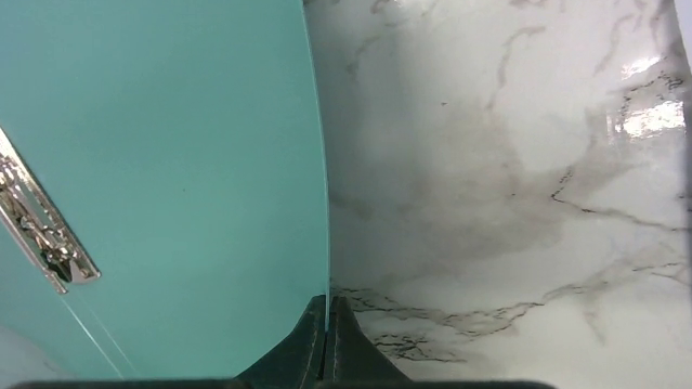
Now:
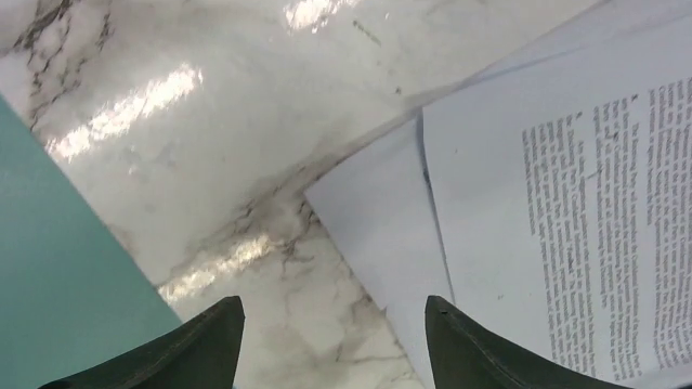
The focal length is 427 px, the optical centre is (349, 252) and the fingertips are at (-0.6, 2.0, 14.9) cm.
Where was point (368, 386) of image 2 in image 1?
[588, 264]
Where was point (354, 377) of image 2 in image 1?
[570, 239]
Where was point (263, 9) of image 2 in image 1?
out of view
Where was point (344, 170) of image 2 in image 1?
out of view
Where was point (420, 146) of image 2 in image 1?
out of view
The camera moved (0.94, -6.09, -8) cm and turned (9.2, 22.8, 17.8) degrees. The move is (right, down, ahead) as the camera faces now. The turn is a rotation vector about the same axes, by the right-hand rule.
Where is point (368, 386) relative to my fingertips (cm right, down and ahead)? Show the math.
In image 1: (588, 264)
Lens distortion: small
Without the rotation = (588, 264) rotated by (-9.2, -22.8, -17.8) degrees = (403, 286)
Parallax in y = 286 - 386 = -100 px
Pixels from centre = 286 - 252 = 34 px
Depth = (focal length × move down - pixels from centre × move ahead) / parallax = (427 × (-6.09) - 34 × (-8)) / (-100) = (-2600.43 - (-272)) / (-100) = -2328.43 / (-100) = 23.3 cm
Right of the camera = (x - centre x) × depth / focal length = (368 - 349) × 23.3 / 427 = 1.0 cm
Down from the camera = (y - centre y) × depth / focal length = (386 - 252) × 23.3 / 427 = 7.3 cm
Offset = (right, down, depth) - fingertips = (1.0, 7.3, 23.3) - (-0.6, 2.0, 14.9) = (1.6, 5.3, 8.4) cm
Between the fingers? no
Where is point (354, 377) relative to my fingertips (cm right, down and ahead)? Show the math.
In image 1: (570, 239)
Lens distortion: small
Without the rotation = (570, 239) rotated by (-9.2, -22.8, -17.8) degrees = (382, 270)
Parallax in y = 270 - 377 = -107 px
Pixels from centre = 270 - 252 = 18 px
Depth = (focal length × move down - pixels from centre × move ahead) / parallax = (427 × (-6.09) - 18 × (-8)) / (-107) = (-2600.43 - (-144)) / (-107) = -2456.43 / (-107) = 23.0 cm
Right of the camera = (x - centre x) × depth / focal length = (354 - 349) × 23.0 / 427 = 0.3 cm
Down from the camera = (y - centre y) × depth / focal length = (377 - 252) × 23.0 / 427 = 6.7 cm
Offset = (right, down, depth) - fingertips = (0.3, 6.7, 23.0) - (-0.6, 2.0, 14.9) = (0.9, 4.7, 8.1) cm
Between the fingers? no
